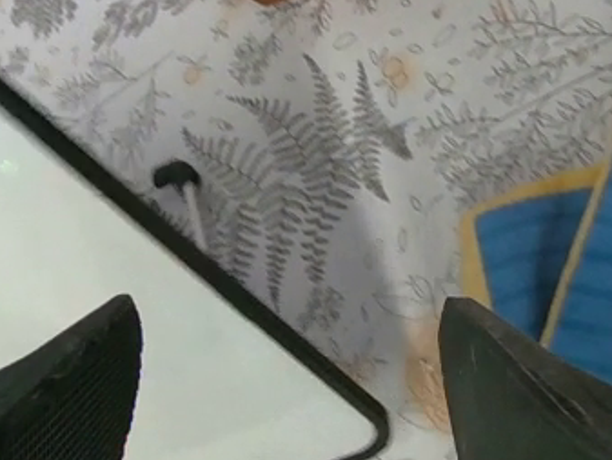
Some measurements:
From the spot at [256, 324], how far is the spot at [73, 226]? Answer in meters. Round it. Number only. 0.06
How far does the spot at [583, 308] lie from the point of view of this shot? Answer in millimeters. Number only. 246
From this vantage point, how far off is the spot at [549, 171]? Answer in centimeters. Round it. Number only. 28
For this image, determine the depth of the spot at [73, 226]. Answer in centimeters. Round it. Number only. 21
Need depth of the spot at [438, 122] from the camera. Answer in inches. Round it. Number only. 12
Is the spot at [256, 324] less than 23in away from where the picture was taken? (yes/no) Yes.
